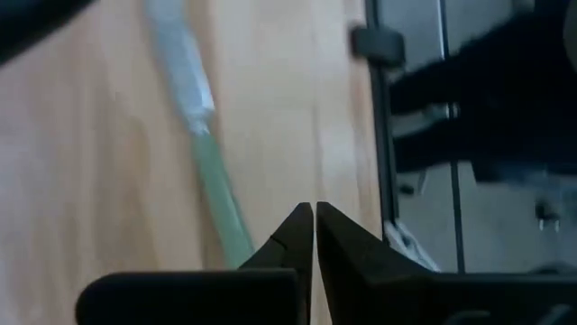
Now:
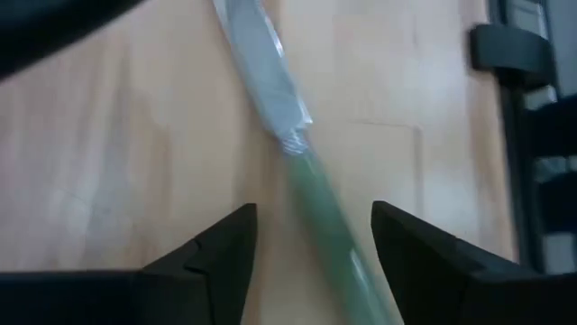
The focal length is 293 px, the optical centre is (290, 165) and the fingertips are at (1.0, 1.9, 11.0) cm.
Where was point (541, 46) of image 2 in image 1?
[398, 38]
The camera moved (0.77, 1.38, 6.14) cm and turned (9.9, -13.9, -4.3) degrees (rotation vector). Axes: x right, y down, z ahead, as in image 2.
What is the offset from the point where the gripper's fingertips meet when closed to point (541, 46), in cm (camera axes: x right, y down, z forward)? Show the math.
Same point in image 1: (398, 38)
Lens distortion: small
Corrected for the turn = (398, 38) rotated by (-9.9, 13.9, 4.3) degrees = (487, 94)
Shift in x = 487 - 541 = -54 px
Pixels from centre = 487 - 290 = 197 px
Depth = (focal length * move right - pixels from centre * move ahead) / shift = (293 * 0.77 - 197 * 6.14) / (-54) = (225.61 - 1209.58) / (-54) = -983.97 / (-54) = 18.2 cm
Right of the camera ~ 15.8 cm
Down from the camera ~ -7.5 cm
From the fingertips = (right, down, depth) - fingertips = (15.8, -7.5, 18.2) - (1.0, 1.9, 11.0) = (14.8, -9.4, 7.2) cm
Between the fingers? no
